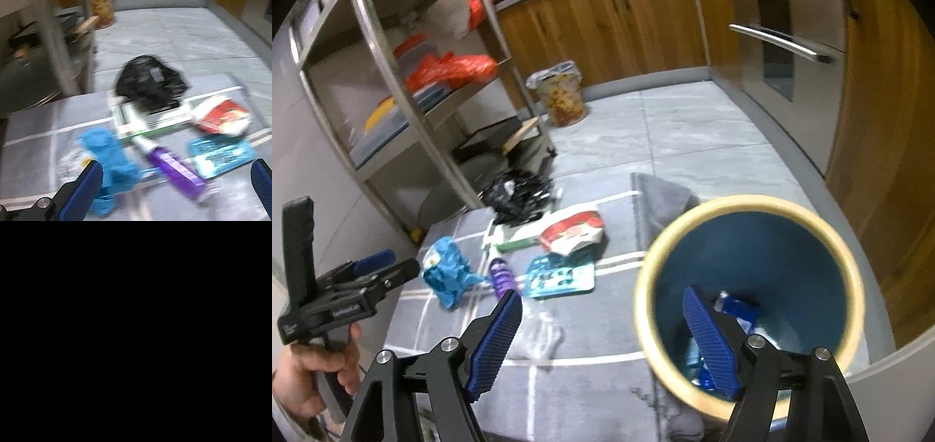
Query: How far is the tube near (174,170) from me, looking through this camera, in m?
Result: Close to 0.242m.
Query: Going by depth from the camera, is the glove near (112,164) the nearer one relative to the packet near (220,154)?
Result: Yes
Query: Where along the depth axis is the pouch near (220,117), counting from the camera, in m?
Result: About 0.280m.
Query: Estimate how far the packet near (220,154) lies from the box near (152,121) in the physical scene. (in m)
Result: It's about 0.120m.
